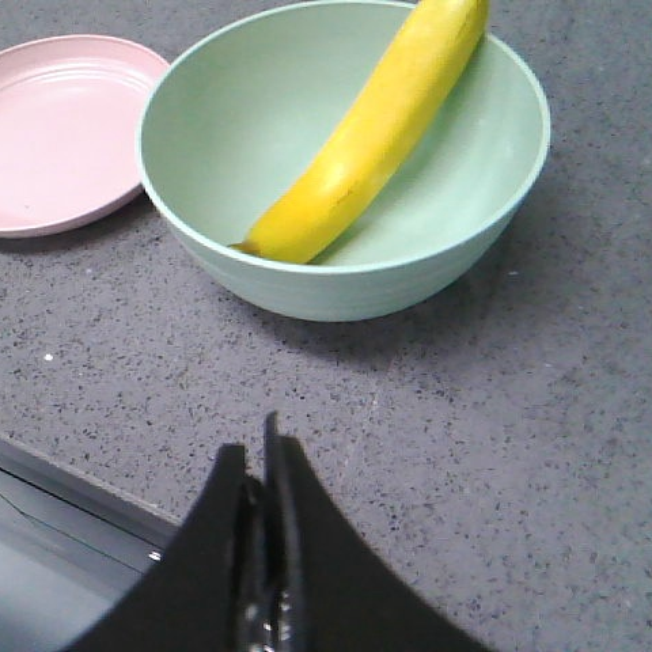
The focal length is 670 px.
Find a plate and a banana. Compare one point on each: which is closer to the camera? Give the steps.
Plate: pixel (18, 150), depth ≈ 47.9 cm
Banana: pixel (425, 57), depth ≈ 33.9 cm
Depths: 33.9 < 47.9
Closer to the camera: banana
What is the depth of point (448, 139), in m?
0.386
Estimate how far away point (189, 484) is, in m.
0.326
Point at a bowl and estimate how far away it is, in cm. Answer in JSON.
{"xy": [247, 105], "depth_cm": 40.2}
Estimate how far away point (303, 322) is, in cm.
37.2
